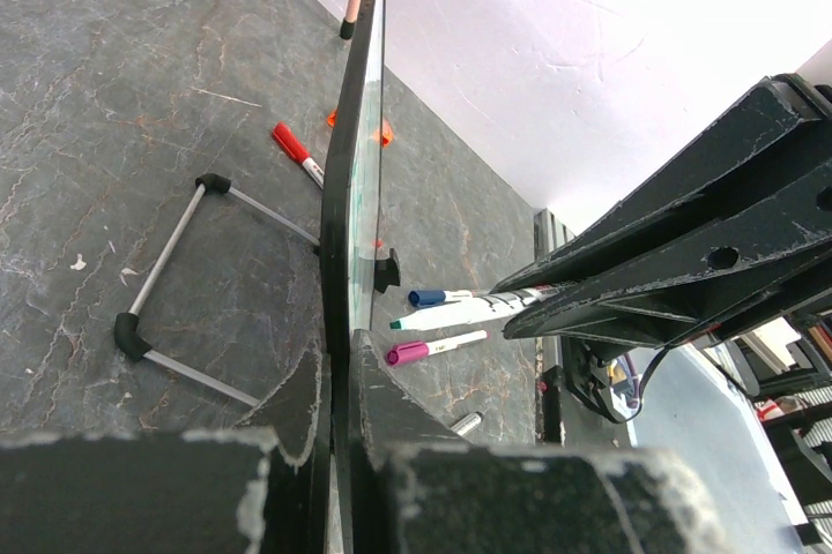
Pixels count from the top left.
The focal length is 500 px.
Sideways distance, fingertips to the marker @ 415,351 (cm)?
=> 5.2 centimeters to the right
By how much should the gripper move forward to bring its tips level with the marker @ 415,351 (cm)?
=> Around 11.8 centimeters
